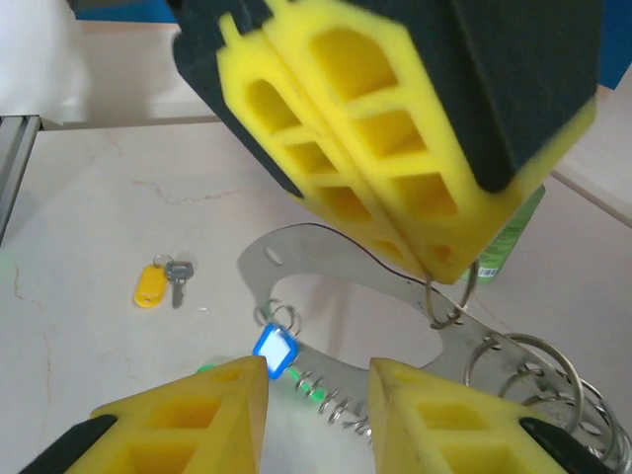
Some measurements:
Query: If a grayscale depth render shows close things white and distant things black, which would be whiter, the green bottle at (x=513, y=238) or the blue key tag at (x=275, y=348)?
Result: the blue key tag
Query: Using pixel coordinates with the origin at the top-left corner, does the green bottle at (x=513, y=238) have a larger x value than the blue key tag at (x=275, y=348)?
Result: yes
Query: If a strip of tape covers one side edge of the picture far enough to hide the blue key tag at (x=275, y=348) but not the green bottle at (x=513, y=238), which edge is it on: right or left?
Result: left
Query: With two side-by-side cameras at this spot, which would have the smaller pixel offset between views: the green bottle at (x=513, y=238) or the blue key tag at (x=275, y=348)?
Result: the green bottle
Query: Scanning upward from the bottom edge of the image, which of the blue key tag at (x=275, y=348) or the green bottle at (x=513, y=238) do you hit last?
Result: the green bottle
